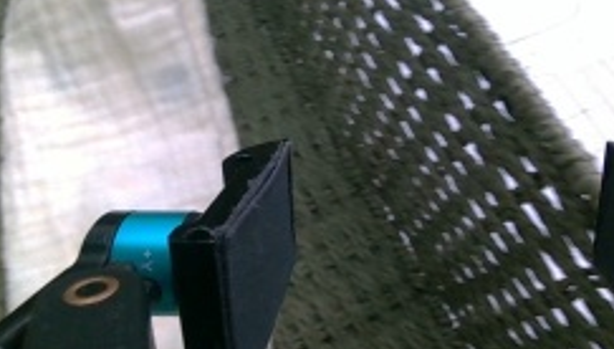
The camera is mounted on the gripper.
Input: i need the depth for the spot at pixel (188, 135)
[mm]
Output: 220 millimetres
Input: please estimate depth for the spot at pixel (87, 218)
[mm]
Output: 206 millimetres
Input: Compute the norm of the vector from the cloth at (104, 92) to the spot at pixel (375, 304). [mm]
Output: 133 millimetres
